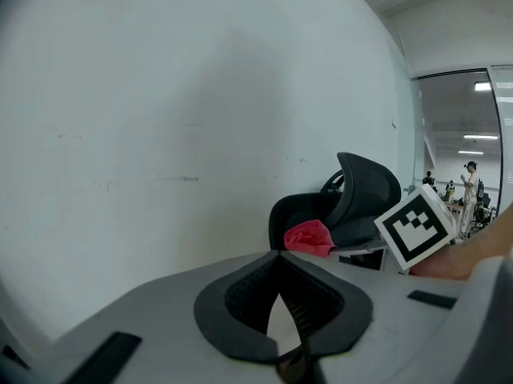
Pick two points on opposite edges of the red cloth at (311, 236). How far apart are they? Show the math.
True span ~ 7.7 cm
Edges: (287, 231), (332, 241)
Span in pixels = sqrt((332 - 287)**2 + (241 - 231)**2) = 46 px
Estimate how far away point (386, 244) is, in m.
0.131
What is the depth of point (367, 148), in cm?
56.8
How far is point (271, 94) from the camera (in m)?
0.322
